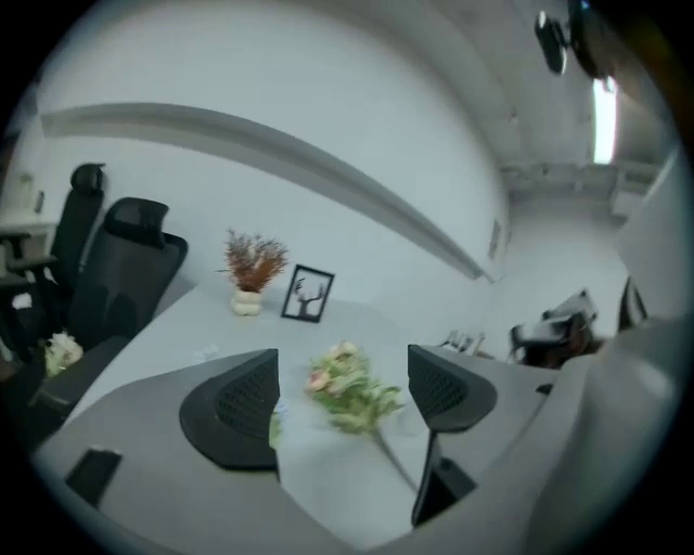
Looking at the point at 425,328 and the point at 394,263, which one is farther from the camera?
the point at 425,328

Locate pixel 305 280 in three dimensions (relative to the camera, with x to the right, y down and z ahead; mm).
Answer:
(-137, 28, 568)

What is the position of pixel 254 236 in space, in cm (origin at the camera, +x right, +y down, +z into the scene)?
(-44.1, -17.5, 73.7)

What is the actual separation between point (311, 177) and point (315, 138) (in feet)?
0.690

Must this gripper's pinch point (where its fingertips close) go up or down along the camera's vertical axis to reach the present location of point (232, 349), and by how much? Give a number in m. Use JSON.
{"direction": "down", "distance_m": 0.122}

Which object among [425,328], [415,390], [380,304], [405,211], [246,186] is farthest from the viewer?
[425,328]

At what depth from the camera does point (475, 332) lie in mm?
2011

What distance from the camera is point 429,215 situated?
1.035 m

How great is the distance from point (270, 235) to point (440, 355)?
2.781 feet

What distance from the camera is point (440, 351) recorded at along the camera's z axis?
6.9 cm

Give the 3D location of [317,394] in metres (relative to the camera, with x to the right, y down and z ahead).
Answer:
(-0.049, 0.224, 0.258)

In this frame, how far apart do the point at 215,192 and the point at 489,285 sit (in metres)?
3.357

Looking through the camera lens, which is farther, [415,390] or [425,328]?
[425,328]

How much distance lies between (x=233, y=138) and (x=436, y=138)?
1.345 meters

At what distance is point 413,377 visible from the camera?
76 millimetres

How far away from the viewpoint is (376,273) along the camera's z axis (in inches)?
44.09

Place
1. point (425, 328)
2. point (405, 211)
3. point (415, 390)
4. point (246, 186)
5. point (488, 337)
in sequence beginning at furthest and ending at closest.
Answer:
1. point (488, 337)
2. point (425, 328)
3. point (405, 211)
4. point (246, 186)
5. point (415, 390)

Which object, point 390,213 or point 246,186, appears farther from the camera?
point 390,213

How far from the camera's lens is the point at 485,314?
81.79 inches

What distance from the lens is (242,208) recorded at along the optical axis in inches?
26.99

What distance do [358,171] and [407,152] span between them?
40.4 centimetres

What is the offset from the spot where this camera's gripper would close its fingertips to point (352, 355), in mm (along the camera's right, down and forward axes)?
(10, 113, 198)

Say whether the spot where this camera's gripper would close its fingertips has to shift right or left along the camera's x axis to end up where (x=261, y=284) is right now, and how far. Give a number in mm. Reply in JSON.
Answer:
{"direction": "left", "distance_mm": 276}

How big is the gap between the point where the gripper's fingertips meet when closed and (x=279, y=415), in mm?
234

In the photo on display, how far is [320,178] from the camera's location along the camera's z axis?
2.693 ft

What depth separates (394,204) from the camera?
101.1 centimetres

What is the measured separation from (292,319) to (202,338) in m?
0.314
